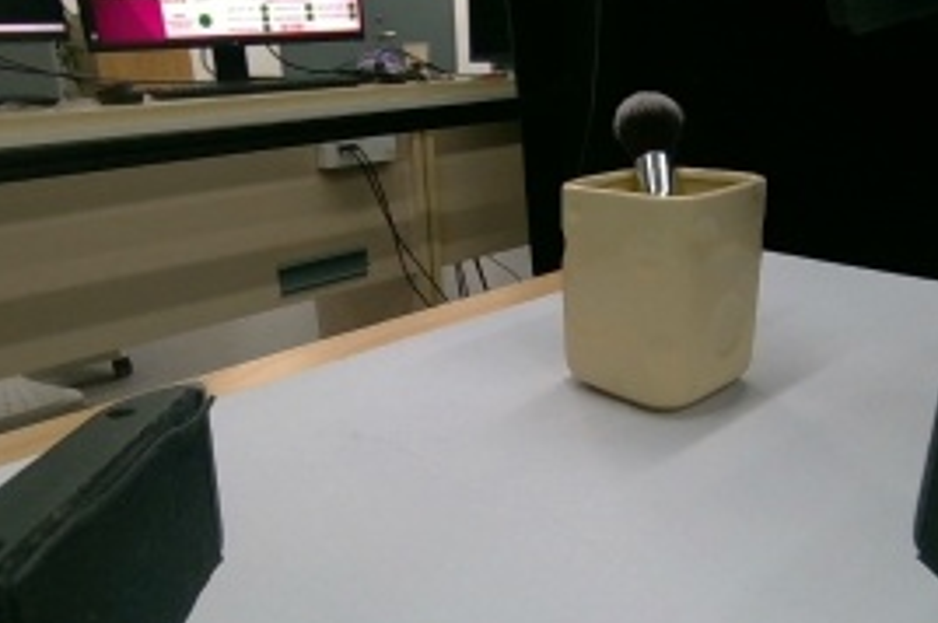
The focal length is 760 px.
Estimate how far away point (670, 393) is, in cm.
37.4
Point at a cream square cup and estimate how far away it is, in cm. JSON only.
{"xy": [659, 267], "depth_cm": 35.1}
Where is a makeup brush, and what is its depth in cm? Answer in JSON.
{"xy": [649, 117], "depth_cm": 40.5}
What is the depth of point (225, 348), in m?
2.25
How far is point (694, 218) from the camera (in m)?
0.34
